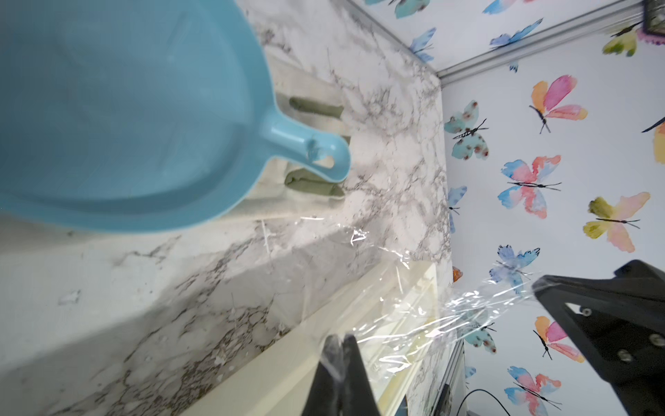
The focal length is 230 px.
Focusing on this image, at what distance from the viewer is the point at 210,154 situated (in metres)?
0.16

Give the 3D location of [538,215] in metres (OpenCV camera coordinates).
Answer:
(0.522, 0.008, 0.597)

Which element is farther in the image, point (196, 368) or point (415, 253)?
point (415, 253)

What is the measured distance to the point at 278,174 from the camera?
8.10 inches

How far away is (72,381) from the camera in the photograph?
11.7 cm

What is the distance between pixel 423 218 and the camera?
52.1cm

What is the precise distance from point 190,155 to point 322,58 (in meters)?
0.19

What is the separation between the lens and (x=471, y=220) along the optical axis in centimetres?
68.7

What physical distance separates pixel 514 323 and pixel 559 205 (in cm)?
34.4

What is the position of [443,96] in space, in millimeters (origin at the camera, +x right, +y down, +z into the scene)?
(307, -307, 662)

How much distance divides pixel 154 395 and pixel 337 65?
33.3 cm

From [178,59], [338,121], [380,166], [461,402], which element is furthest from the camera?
[461,402]

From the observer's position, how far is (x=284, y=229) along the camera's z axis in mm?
221

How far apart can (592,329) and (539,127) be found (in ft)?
1.93

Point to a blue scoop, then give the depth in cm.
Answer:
(125,107), 12.6 cm

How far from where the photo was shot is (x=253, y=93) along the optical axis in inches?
6.60

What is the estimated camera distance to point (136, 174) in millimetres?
130

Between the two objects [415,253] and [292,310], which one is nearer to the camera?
[292,310]
